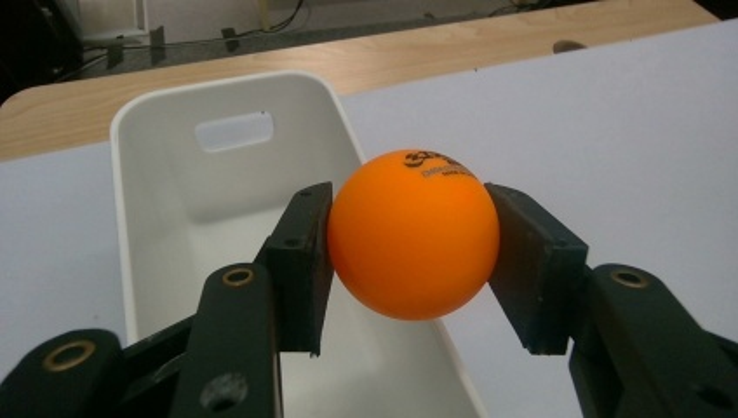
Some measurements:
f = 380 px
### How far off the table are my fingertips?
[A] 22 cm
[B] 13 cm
[B] 13 cm

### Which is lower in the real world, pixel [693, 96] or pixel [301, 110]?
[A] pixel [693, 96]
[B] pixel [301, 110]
[A] pixel [693, 96]

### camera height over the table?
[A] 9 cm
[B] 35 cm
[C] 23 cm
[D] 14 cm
[C] 23 cm

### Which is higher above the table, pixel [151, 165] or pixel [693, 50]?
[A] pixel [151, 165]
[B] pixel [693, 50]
[A] pixel [151, 165]

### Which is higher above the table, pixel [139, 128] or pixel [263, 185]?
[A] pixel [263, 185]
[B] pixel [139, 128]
[B] pixel [139, 128]

